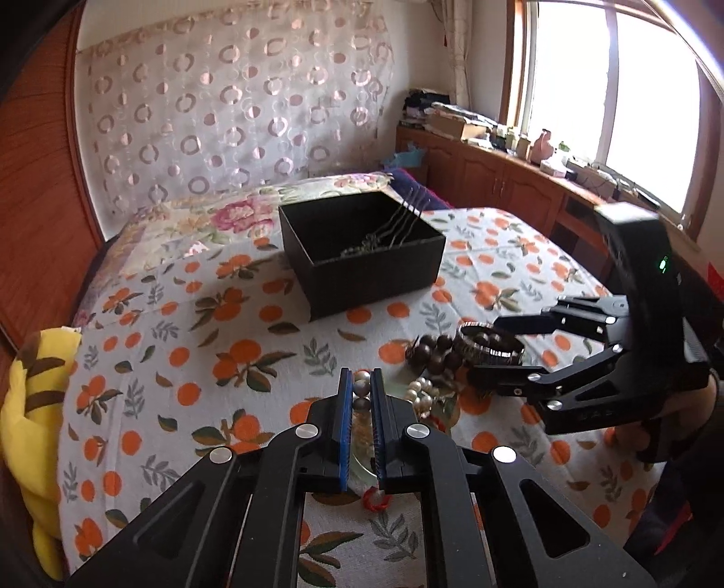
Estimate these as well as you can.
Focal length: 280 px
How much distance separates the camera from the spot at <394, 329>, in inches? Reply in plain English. The spot at <394, 329> lies at roughly 9.2 inches from the camera.
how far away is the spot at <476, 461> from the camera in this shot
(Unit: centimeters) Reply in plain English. The spot at <476, 461> appears at a camera distance of 6.3 centimeters.
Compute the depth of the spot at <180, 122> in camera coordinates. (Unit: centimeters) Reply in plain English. The spot at <180, 122> has a depth from the camera of 126.3 centimeters.
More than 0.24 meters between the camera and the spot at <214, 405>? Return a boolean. false
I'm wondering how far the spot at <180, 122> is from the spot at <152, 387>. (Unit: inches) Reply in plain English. The 3D distance between the spot at <152, 387> and the spot at <180, 122> comes to 78.8 inches.
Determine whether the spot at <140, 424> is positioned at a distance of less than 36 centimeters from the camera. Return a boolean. true
